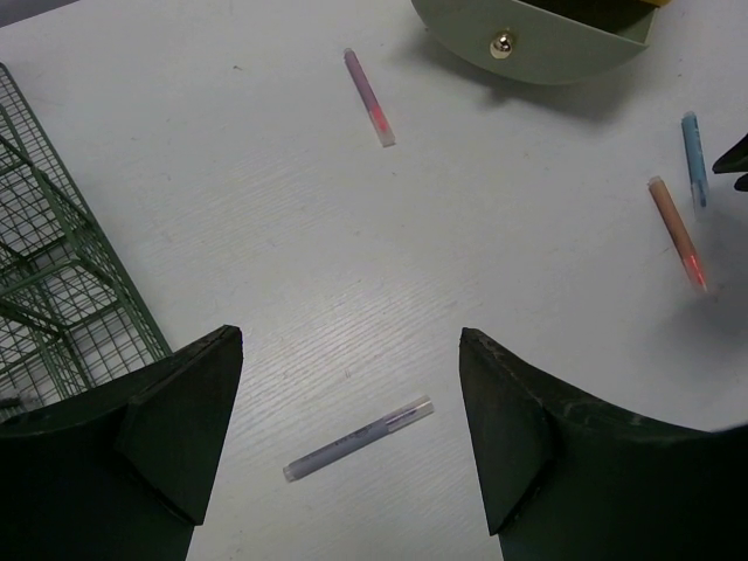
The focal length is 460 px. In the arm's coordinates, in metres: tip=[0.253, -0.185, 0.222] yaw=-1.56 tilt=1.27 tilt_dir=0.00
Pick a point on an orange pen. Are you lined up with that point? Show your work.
Orange pen: pixel (673, 222)
Where the gripper would land if lowered vertically: (345, 414)
Offset right in the image ≈ 0.289 m
Offset up in the image ≈ 0.166 m
Image right, in the arm's axes = (cos(yaw), sin(yaw)) = (cos(-1.56), sin(-1.56)) = (0.011, -1.000)
Image up, in the arm's axes = (-sin(yaw), cos(yaw)) = (1.000, 0.011)
Move = offset right * image right + offset up * image up = 0.289 * (0.011, -1.000) + 0.166 * (1.000, 0.011) = (0.169, -0.287) m
New position = tip + move = (0.253, -0.185) + (0.169, -0.287) = (0.422, -0.472) m
Distance to move = sqrt(0.169^2 + (-0.287)^2) = 0.333 m
Lined up (within 0.02 m)? 0.333 >= 0.02, so no
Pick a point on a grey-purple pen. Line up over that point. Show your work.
Grey-purple pen: pixel (372, 105)
Where the gripper would land if lowered vertically: (345, 414)
Offset right in the image ≈ 0.019 m
Offset up in the image ≈ 0.291 m
Image right, in the arm's axes = (cos(yaw), sin(yaw)) = (cos(-1.56), sin(-1.56)) = (0.011, -1.000)
Image up, in the arm's axes = (-sin(yaw), cos(yaw)) = (1.000, 0.011)
Move = offset right * image right + offset up * image up = 0.019 * (0.011, -1.000) + 0.291 * (1.000, 0.011) = (0.291, -0.016) m
New position = tip + move = (0.253, -0.185) + (0.291, -0.016) = (0.544, -0.201) m
Distance to move = sqrt(0.291^2 + (-0.016)^2) = 0.291 m
Lined up to begin with (within 0.02 m)? 0.291 >= 0.02, so no
